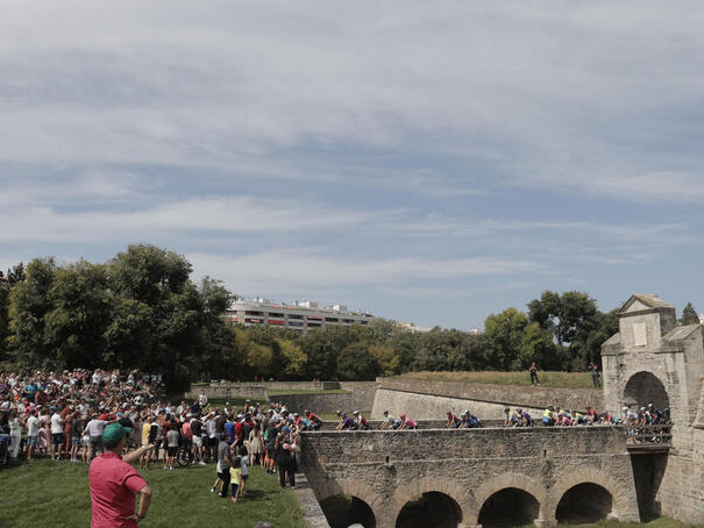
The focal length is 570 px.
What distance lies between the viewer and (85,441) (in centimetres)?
1317

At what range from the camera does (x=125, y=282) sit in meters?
36.1

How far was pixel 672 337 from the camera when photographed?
2124 cm

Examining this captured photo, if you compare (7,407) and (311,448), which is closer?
(7,407)

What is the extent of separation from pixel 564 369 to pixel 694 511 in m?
34.5

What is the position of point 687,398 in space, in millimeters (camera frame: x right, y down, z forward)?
(12154, 4939, 20698)

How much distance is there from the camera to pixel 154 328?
34959mm

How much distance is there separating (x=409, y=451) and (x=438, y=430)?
1252 millimetres

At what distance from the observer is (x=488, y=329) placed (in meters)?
58.6

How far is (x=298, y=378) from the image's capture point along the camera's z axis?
69.0 metres

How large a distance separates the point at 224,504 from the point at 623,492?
54.1 feet

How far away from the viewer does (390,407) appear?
44.8m

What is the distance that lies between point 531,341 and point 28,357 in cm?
4126

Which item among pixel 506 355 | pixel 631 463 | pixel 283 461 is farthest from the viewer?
pixel 506 355

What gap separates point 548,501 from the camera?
2040 cm

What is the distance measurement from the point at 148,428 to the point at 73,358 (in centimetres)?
2154

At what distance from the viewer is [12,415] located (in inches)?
564

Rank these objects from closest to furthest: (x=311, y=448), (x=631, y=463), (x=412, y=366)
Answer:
(x=311, y=448)
(x=631, y=463)
(x=412, y=366)

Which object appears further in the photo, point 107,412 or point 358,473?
point 358,473

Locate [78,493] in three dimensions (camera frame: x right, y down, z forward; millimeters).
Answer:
(-5267, 4447, 10653)

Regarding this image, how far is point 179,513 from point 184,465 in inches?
178

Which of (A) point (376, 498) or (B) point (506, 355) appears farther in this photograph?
(B) point (506, 355)

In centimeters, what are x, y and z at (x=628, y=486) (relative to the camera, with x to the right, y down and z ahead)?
(1039, 842, 2122)
